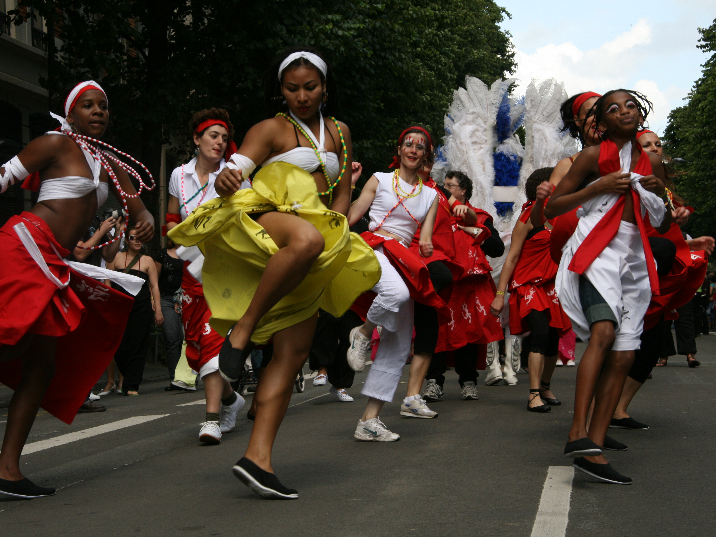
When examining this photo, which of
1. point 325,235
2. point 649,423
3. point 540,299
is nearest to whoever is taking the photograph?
point 325,235

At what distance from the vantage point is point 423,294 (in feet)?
21.2

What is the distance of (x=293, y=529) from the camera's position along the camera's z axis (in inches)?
138

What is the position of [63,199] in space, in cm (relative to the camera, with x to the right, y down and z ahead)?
(-141, -33, 451)

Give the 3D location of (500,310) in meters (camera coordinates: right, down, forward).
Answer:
(1.13, 0.33, 7.43)

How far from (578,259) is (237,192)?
1.72 meters

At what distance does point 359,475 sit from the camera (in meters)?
4.56

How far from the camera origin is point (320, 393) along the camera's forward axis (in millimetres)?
9288

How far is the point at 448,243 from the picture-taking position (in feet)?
24.6

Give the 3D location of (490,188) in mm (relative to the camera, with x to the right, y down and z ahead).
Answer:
(1759, -1069, 12520)

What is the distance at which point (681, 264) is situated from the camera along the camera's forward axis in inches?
218

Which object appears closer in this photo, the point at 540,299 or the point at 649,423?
the point at 649,423

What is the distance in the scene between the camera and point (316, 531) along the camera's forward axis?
3470 mm

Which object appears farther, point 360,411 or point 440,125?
point 440,125

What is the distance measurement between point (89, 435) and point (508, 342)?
15.7 feet

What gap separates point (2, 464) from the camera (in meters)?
4.15

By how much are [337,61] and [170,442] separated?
12.9m

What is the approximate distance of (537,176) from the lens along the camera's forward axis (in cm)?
803

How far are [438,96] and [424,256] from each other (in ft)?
90.8

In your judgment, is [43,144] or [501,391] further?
[501,391]

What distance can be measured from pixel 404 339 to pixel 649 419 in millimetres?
1945

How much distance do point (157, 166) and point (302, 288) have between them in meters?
14.6

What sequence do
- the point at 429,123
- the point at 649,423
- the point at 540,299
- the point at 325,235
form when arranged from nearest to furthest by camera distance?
the point at 325,235, the point at 649,423, the point at 540,299, the point at 429,123
